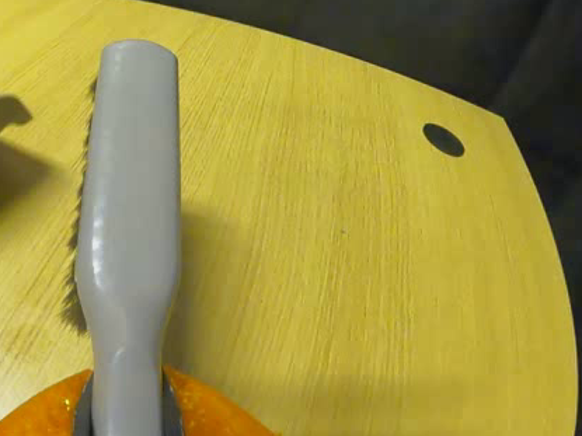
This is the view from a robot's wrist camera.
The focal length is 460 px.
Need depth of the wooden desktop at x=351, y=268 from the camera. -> Roughly 29 cm from the viewpoint.
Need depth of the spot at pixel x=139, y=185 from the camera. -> Roughly 13 cm from the viewpoint.
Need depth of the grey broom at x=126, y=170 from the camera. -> Roughly 13 cm from the viewpoint.
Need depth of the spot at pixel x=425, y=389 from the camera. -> Roughly 25 cm from the viewpoint.
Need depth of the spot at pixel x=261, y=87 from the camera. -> Roughly 41 cm from the viewpoint.
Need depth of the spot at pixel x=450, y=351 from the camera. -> Roughly 28 cm from the viewpoint.
